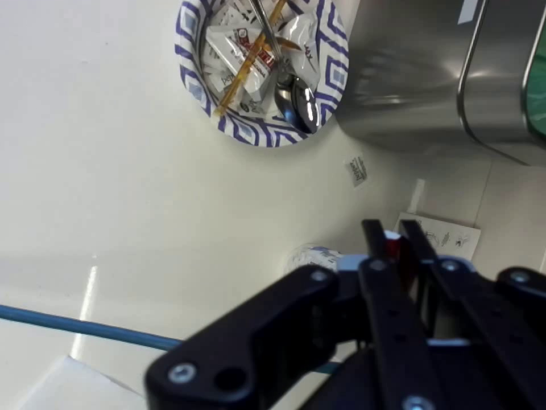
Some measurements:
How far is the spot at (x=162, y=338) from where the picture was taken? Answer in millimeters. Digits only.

287

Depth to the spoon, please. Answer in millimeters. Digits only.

358

